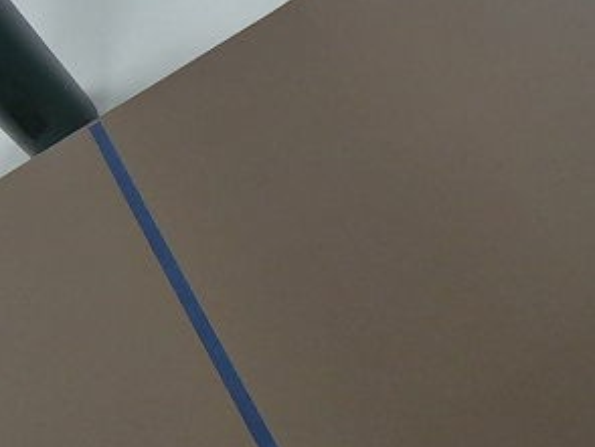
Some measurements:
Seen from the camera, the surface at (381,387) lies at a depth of 54.7 centimetres.
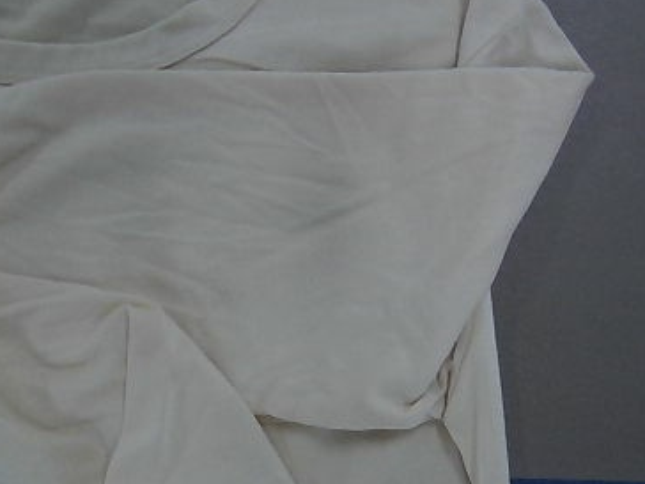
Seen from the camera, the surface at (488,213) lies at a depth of 33.2 centimetres.
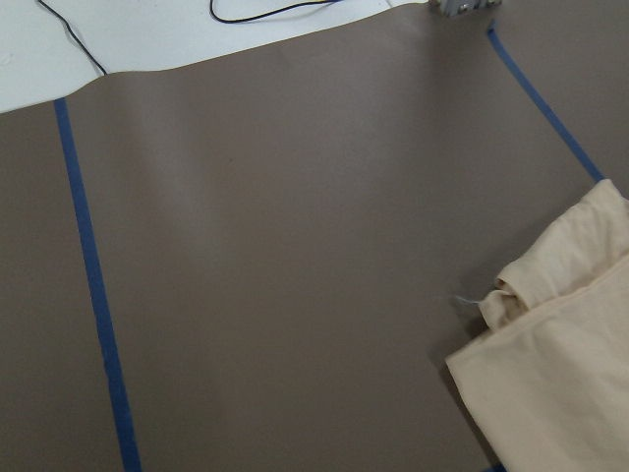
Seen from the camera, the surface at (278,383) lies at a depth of 30.0 centimetres.
